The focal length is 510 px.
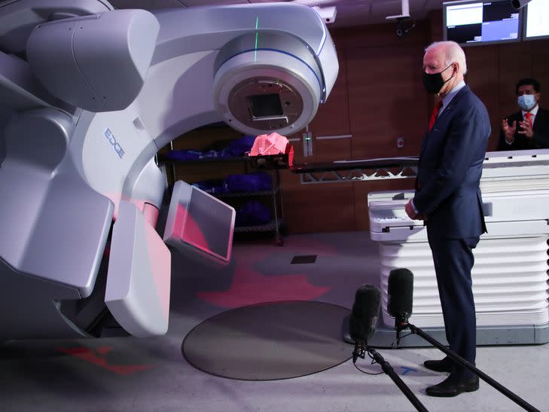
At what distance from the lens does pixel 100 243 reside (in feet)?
5.37

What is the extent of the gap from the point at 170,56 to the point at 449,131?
46.0 inches

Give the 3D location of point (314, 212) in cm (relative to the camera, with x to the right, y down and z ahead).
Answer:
(46, 7, 586)

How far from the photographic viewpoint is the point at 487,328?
8.65 ft

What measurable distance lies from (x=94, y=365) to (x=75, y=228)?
154 cm

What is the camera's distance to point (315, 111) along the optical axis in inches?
67.7

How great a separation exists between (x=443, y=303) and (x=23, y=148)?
5.90 feet

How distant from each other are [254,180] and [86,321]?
133 inches

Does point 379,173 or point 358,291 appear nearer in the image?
point 358,291

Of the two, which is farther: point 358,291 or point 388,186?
point 388,186

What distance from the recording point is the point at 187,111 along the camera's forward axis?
2.06 m

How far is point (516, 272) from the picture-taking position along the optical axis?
2591 mm

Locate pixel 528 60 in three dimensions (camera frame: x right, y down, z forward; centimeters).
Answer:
(254, -146, 506)

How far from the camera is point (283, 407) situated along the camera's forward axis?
227cm

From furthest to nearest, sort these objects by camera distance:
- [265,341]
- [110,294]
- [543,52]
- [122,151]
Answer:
[543,52] > [265,341] > [122,151] > [110,294]

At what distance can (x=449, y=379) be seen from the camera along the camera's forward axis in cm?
225

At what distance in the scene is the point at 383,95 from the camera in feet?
18.4

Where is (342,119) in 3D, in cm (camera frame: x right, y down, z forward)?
(76, -97, 568)

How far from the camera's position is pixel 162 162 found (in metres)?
5.72

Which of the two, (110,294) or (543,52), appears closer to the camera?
(110,294)

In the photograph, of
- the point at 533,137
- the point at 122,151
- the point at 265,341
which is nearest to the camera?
the point at 122,151

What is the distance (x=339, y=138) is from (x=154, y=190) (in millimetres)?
3667

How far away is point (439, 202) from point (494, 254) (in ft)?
2.20
